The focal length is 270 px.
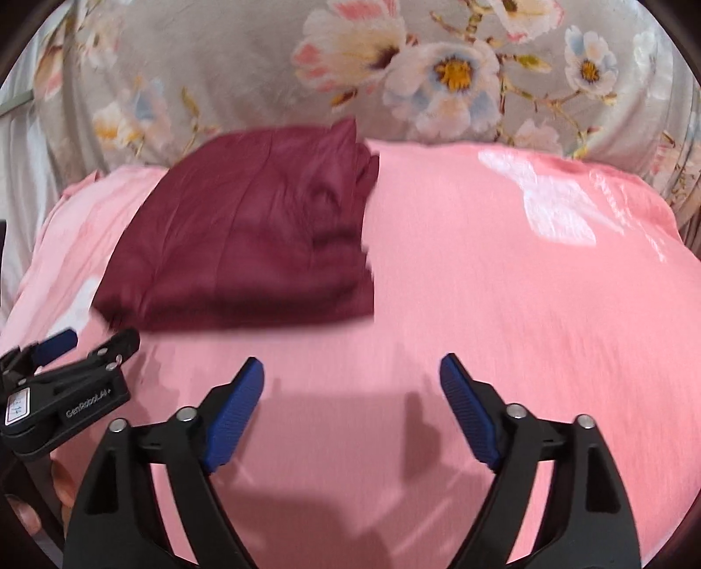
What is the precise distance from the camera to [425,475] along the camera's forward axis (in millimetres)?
106

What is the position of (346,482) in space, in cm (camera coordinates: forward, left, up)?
(10.7, 0.1, -9.7)

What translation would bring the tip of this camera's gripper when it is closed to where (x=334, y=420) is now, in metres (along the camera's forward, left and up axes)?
(0.004, 0.009, -0.037)

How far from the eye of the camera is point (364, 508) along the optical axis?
0.096 meters

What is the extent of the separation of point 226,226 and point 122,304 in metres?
0.110

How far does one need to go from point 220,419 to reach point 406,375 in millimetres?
111

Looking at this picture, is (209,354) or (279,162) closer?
(209,354)

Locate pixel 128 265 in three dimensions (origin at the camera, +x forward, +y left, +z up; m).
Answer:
(0.169, 0.183, 0.016)

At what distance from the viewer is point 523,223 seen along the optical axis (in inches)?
10.01

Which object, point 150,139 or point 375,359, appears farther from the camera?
point 150,139

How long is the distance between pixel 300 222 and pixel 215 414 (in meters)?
0.141

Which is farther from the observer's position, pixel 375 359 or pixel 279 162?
pixel 279 162

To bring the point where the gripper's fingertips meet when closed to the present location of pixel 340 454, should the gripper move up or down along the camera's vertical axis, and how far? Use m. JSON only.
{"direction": "down", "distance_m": 0.051}

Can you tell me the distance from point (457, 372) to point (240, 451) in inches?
4.69

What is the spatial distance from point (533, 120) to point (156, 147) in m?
0.794

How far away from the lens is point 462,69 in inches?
12.18

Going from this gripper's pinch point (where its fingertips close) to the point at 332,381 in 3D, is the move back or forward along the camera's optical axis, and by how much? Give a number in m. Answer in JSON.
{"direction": "forward", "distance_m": 0.022}

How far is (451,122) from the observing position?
0.403 metres

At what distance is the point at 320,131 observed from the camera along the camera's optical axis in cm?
25.5

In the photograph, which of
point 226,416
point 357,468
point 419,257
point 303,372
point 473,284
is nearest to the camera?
point 226,416

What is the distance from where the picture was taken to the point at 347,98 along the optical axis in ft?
1.229

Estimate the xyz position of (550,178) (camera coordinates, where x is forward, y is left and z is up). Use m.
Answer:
(0.359, -0.361, 0.190)

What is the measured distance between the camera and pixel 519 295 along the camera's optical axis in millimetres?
185

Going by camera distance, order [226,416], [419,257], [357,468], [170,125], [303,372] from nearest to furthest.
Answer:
[226,416]
[357,468]
[303,372]
[419,257]
[170,125]

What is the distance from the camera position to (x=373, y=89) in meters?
0.359

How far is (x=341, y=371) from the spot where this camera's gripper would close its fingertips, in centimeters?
3.2

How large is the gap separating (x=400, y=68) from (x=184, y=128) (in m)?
0.426
